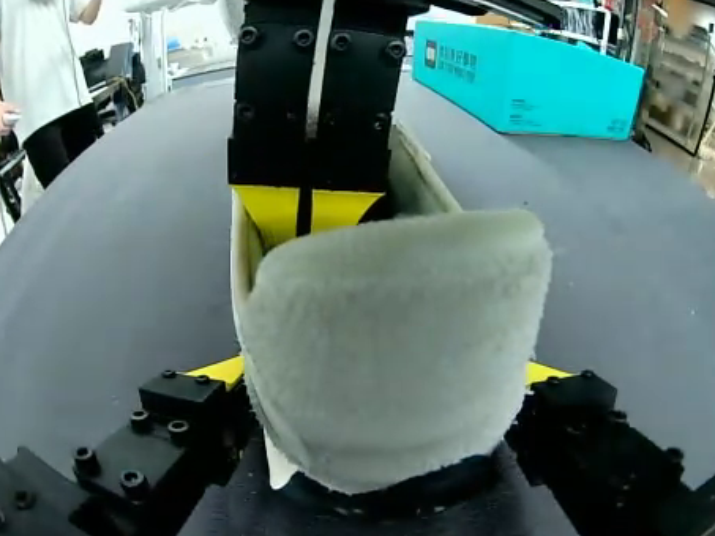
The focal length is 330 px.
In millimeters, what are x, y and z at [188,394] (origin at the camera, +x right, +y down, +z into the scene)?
(-41, 31, 68)

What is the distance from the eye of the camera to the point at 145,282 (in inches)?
7.51

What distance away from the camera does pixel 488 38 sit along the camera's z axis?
1.100 ft

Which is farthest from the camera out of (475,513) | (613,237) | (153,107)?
(153,107)

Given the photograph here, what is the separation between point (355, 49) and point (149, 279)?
197 millimetres

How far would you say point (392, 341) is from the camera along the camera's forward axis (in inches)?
2.02

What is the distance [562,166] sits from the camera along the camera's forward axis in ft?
1.01

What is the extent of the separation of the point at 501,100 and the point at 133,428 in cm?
45.3

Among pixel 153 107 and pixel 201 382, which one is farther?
pixel 153 107

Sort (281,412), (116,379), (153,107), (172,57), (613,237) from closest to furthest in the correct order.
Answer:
(281,412)
(116,379)
(613,237)
(153,107)
(172,57)

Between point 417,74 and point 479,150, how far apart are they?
38.7cm

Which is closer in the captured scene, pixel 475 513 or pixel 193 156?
pixel 475 513

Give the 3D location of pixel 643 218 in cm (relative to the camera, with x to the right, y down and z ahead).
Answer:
(28.0, -4.1, 23.4)

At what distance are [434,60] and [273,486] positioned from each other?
0.63m

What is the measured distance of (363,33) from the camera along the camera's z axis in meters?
0.07

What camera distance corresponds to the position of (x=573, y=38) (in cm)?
222.4

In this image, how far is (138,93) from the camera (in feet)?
5.72

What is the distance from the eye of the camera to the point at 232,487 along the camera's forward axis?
10.6 centimetres

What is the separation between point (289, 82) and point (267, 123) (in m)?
0.01

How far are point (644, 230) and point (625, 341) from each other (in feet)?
0.50

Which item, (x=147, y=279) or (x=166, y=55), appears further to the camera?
(x=166, y=55)

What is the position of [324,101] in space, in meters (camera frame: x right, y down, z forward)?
(-0.009, -0.043, 0.078)

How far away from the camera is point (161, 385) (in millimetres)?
70
